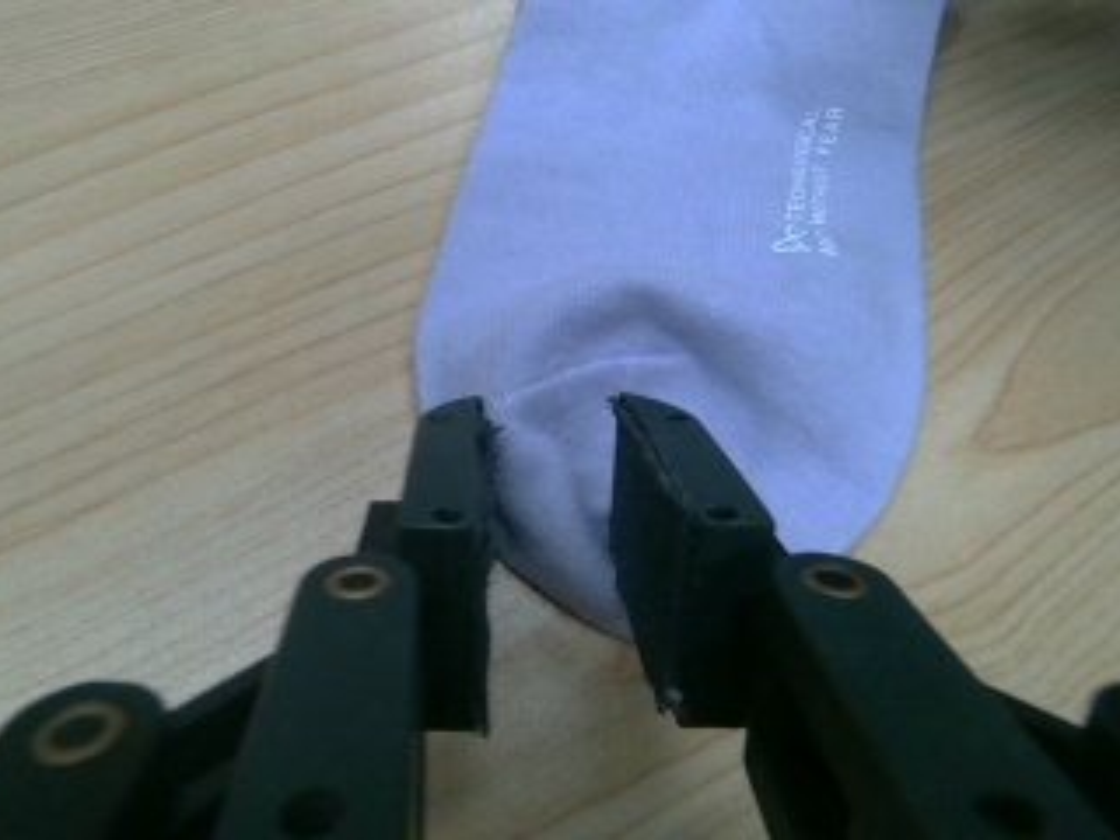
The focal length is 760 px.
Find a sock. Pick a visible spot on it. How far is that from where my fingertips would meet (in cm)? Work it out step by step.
Where the fingertips would meet: at (537, 470), depth ≈ 11.4 cm
Sock: at (680, 267), depth ≈ 11.4 cm
Ahead = object depth - fingertip depth = 11.4 - 11.4 = 0.0 cm
Right of the fingertips ≈ 2.2 cm
Down from the fingertips ≈ -3.0 cm
Total distance = √(ahead² + right² + down²) = √(0.0² + 2.2² + (-3.0)²) = 3.7 cm
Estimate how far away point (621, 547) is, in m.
0.089
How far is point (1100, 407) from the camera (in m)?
0.125
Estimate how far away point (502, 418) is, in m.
0.098
